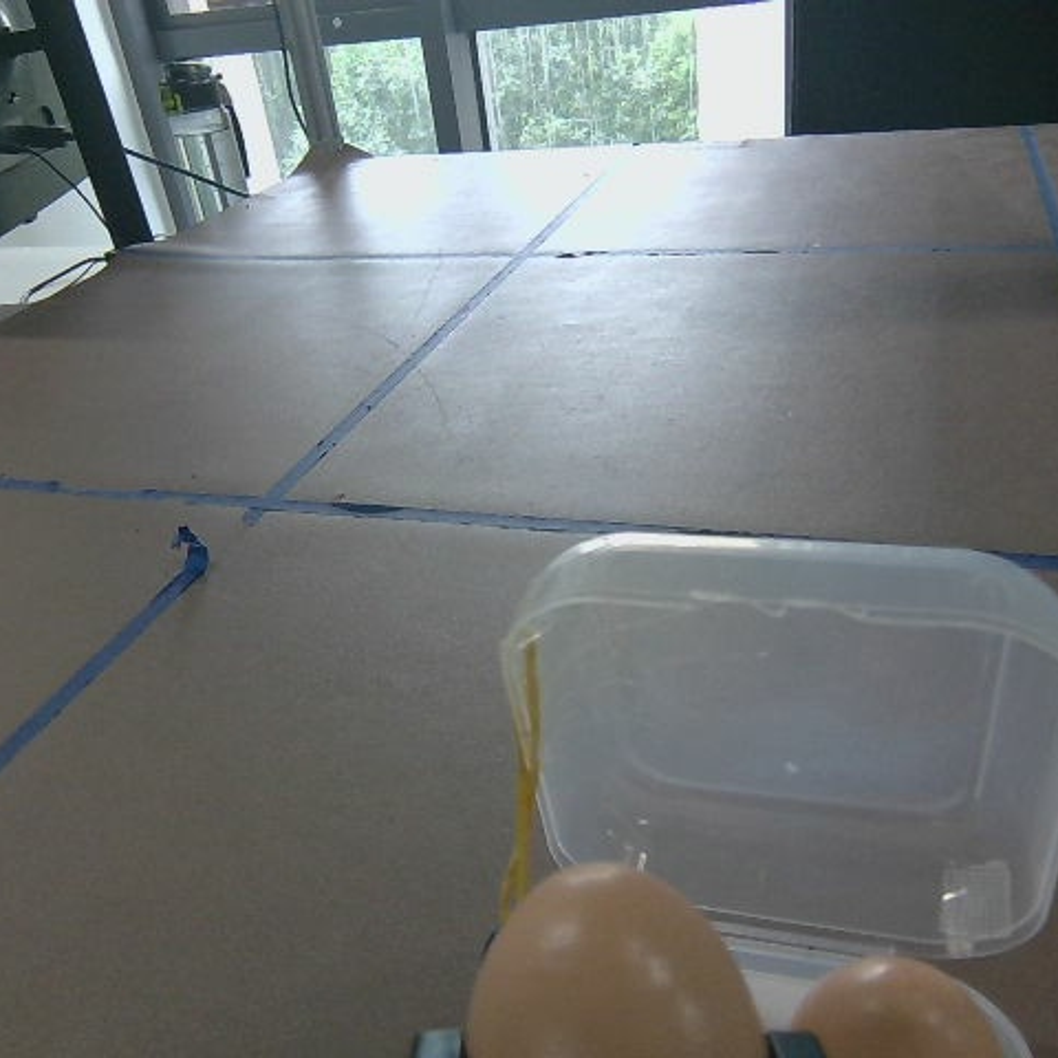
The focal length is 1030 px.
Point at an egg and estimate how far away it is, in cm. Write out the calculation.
Position in the image: (605, 968)
Endpoints: (483, 961), (732, 961)
Size in pixels = 732 - 483 = 249 px
Actual size ≈ 3.8 cm
Depth = focal length * actual size / size in pixels = 1030 * 3.8 / 249 = 15.7 cm
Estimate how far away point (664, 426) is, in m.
0.54
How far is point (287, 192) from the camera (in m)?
1.15
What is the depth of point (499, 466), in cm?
52.8
